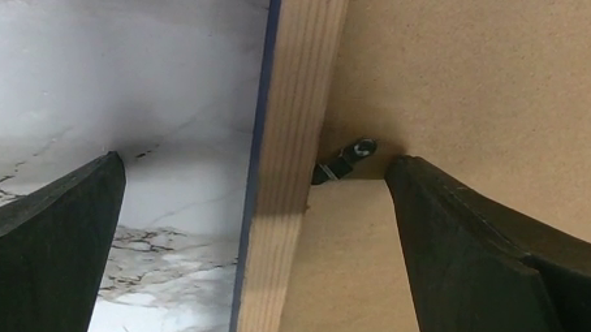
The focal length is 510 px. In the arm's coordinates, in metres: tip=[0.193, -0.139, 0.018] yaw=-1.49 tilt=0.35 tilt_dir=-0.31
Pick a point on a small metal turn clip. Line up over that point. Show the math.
Small metal turn clip: at (345, 158)
Where the gripper would land: (261, 169)
Gap right in the image ~ 0.025 m
Gap up in the image ~ 0.001 m
Image right, in the arm's axes = (cos(yaw), sin(yaw)) = (cos(-1.49), sin(-1.49)) = (0.081, -0.997)
Image up, in the arm's axes = (-sin(yaw), cos(yaw)) = (0.997, 0.081)
Move = gap right * image right + gap up * image up = 0.025 * (0.081, -0.997) + 0.001 * (0.997, 0.081) = (0.003, -0.025) m
Target = tip + move = (0.193, -0.139) + (0.003, -0.025) = (0.196, -0.164) m
Distance to move = sqrt(0.003**2 + (-0.025)**2) = 0.025 m
Lined up before the move (within 0.02 m)? 0.025 >= 0.02, so no
